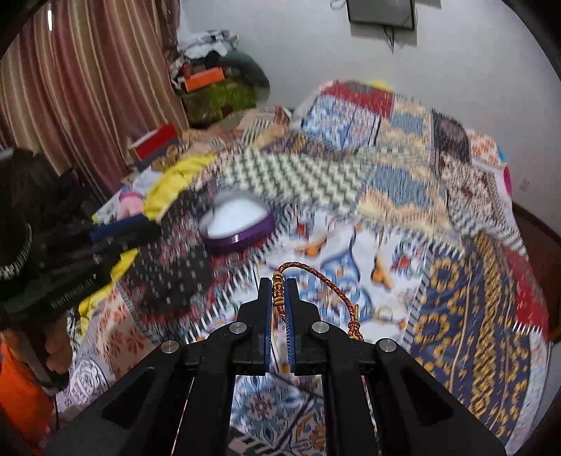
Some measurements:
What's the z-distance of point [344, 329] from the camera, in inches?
about 7.7 inches
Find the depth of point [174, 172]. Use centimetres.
about 50.7 centimetres
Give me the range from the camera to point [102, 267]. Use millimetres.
about 97 millimetres
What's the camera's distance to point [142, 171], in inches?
about 40.7 inches
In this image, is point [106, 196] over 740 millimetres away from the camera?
yes
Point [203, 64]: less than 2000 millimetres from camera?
yes
